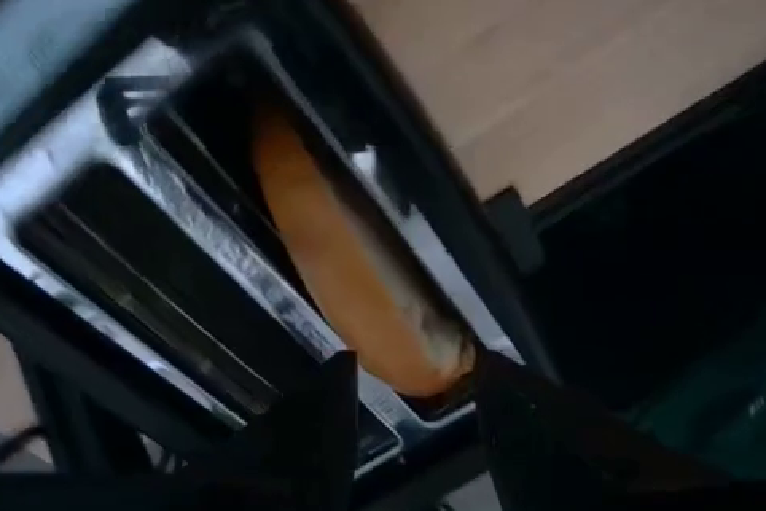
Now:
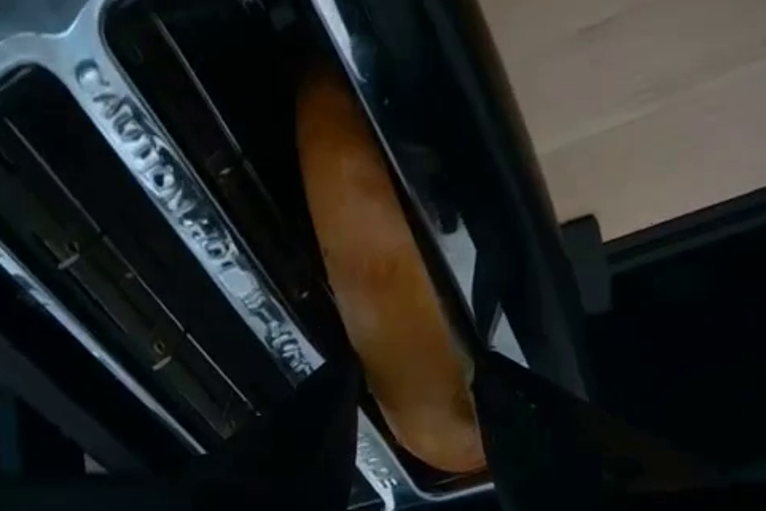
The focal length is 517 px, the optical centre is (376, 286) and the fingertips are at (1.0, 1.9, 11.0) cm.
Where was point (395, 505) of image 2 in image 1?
[405, 439]
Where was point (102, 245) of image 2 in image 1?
[143, 284]
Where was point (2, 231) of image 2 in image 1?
[74, 283]
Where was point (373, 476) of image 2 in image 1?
[385, 416]
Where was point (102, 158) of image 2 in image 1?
[147, 213]
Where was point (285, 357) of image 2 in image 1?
[311, 341]
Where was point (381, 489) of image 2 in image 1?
[393, 426]
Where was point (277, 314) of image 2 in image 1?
[296, 307]
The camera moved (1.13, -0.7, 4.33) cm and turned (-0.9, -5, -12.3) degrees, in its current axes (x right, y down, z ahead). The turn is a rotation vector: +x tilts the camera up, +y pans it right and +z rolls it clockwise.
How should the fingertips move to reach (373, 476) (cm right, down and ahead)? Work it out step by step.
In image 1: (385, 416)
Lens distortion: small
Without the rotation = (385, 416) rotated by (0.9, 5, 12.3) degrees = (403, 412)
Disparity in y = 412 - 476 = -64 px
Pixels from centre = 412 - 286 = 126 px
Depth = (focal length × move down - pixels from centre × move ahead) / disparity = (517 × (-0.7) - 126 × 4.33) / (-64) = (-361.9 - 545.58) / (-64) = -907.48 / (-64) = 14.2 cm
Right of the camera = (x - centre x) × depth / focal length = (373 - 376) × 14.2 / 517 = -0.1 cm
Down from the camera = (y - centre y) × depth / focal length = (476 - 286) × 14.2 / 517 = 5.2 cm
Offset = (right, down, depth) - fingertips = (-0.1, 5.2, 14.2) - (1.0, 1.9, 11.0) = (-1.1, 3.3, 3.2) cm
Between the fingers? no
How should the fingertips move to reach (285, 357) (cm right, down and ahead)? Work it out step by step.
In image 1: (311, 341)
Lens distortion: small
Without the rotation = (311, 341) rotated by (0.9, 5, 12.3) degrees = (347, 322)
Disparity in x = 347 - 285 = 62 px
Pixels from centre = 347 - 376 = -29 px
Depth = (focal length × move right - pixels from centre × move ahead) / disparity = (517 × 1.13 - (-29) × 4.33) / 62 = (584.21 - (-125.57)) / 62 = 709.78 / 62 = 11.4 cm
Right of the camera = (x - centre x) × depth / focal length = (285 - 376) × 11.4 / 517 = -2.0 cm
Down from the camera = (y - centre y) × depth / focal length = (357 - 286) × 11.4 / 517 = 1.6 cm
Offset = (right, down, depth) - fingertips = (-2.0, 1.6, 11.4) - (1.0, 1.9, 11.0) = (-3.0, -0.3, 0.4) cm
Between the fingers? maybe
